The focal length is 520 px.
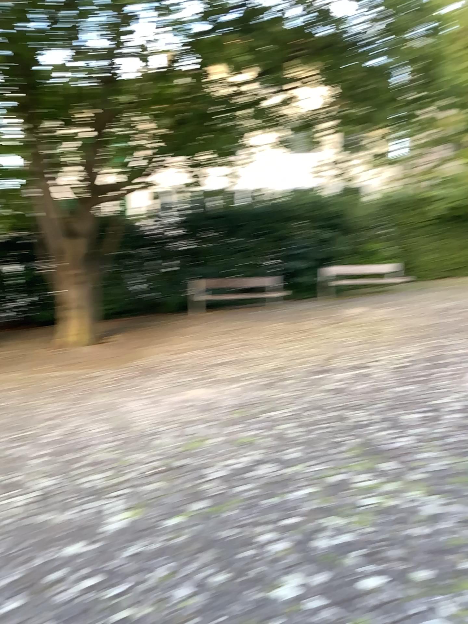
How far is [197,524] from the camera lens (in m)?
2.57

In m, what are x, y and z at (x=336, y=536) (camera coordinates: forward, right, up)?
(2.33, 0.47, -1.04)

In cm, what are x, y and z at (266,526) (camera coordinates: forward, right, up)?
(248, 16, -106)

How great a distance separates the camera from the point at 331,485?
2.84m

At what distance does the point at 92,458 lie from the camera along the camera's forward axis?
3.55 metres

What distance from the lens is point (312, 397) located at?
4.56 m

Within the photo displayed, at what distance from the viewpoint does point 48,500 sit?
2963 millimetres

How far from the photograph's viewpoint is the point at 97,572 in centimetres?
221

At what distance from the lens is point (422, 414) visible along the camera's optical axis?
3.83m

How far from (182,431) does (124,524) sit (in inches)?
53.8

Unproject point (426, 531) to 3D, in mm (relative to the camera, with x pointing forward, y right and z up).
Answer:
(2305, 863, -1009)

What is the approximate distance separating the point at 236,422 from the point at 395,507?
5.66 ft

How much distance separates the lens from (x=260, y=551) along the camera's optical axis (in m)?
2.28

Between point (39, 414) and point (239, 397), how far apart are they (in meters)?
1.84

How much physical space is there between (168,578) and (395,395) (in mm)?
2773

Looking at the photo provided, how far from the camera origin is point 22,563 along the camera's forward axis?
235 centimetres
